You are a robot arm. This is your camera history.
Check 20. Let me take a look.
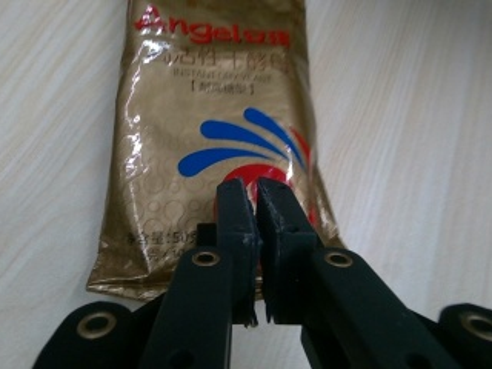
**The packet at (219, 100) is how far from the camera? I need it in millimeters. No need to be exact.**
129mm.

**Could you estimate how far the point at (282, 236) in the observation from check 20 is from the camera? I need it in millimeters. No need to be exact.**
It's about 75mm away.

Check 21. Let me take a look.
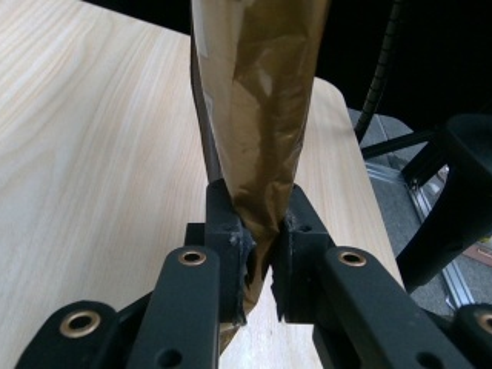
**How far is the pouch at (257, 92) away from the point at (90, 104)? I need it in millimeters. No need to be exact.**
~209mm

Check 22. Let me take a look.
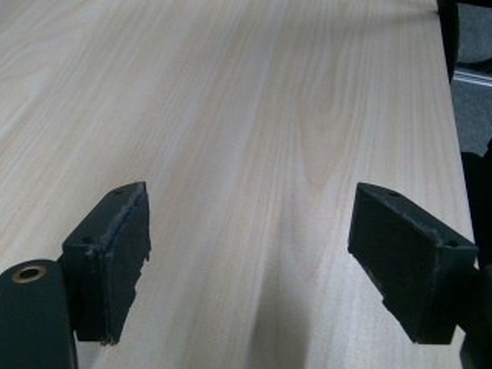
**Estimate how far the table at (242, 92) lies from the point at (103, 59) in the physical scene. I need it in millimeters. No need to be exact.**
approx 88mm

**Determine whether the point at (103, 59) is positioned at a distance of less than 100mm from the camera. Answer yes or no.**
no

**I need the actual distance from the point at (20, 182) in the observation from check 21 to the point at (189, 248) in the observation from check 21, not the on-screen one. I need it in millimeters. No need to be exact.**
roughly 152mm

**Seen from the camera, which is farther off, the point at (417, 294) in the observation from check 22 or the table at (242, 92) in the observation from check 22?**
Probably the table at (242, 92) in the observation from check 22.

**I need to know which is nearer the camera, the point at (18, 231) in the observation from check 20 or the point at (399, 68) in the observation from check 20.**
The closer one is the point at (18, 231) in the observation from check 20.

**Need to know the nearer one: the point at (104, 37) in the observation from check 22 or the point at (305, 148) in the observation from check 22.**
The point at (305, 148) in the observation from check 22 is closest.

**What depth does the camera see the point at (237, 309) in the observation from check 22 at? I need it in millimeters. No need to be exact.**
The point at (237, 309) in the observation from check 22 sits about 127mm away.

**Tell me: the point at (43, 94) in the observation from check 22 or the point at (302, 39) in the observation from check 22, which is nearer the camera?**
The point at (43, 94) in the observation from check 22 sits closer.

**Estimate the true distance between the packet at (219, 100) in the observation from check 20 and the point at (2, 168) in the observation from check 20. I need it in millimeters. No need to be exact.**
~95mm

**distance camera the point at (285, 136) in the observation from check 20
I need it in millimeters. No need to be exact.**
It's roughly 131mm from the lens.

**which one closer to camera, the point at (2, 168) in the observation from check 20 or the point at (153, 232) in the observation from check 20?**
The closer one is the point at (153, 232) in the observation from check 20.

